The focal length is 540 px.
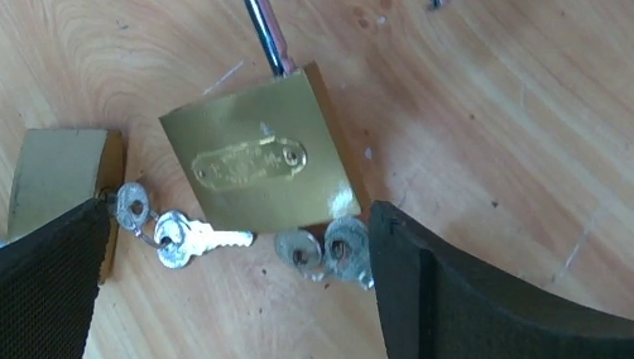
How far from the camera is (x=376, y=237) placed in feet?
0.471

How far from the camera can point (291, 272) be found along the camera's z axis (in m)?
0.208

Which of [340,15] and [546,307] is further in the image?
[340,15]

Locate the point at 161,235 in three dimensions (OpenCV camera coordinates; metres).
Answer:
(-0.065, 0.023, 0.222)

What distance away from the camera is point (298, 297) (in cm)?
20.6

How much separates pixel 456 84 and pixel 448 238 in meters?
0.054

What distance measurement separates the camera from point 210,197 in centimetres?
18.3

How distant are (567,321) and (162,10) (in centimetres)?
21.8

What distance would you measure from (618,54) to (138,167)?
0.612ft

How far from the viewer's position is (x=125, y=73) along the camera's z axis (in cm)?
24.3

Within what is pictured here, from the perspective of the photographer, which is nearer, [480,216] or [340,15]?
[480,216]

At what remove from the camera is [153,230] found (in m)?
0.228

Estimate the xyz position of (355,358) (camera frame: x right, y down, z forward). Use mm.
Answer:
(13, 62, 196)

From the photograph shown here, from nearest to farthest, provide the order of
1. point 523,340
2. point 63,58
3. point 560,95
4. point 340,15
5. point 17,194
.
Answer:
point 523,340 → point 560,95 → point 340,15 → point 17,194 → point 63,58

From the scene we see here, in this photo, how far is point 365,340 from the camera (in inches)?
7.72

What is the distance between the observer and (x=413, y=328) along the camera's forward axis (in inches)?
4.40

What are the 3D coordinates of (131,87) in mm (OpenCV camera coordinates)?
(-85, -42, 241)

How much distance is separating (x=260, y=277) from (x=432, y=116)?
0.088 m

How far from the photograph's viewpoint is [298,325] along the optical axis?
0.671ft

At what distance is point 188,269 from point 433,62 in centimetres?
12.5

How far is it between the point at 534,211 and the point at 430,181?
0.112 feet

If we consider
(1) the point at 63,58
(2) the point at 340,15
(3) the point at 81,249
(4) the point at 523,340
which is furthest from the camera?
(1) the point at 63,58

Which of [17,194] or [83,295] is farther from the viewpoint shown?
[17,194]
